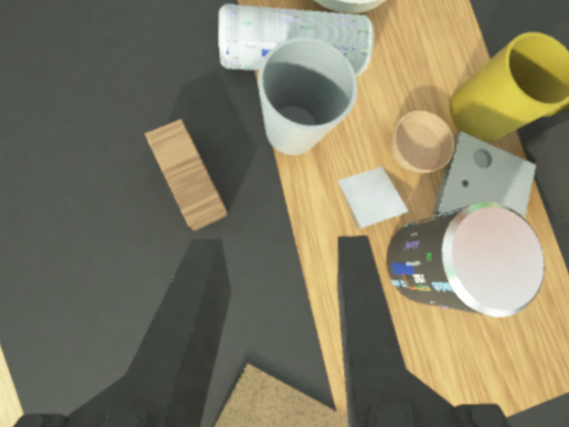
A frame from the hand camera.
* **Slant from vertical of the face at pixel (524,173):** 90°
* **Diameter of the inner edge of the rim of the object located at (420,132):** 57 mm
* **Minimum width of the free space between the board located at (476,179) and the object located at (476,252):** 10 mm
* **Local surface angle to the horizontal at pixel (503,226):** 0°
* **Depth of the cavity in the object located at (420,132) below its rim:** 17 mm
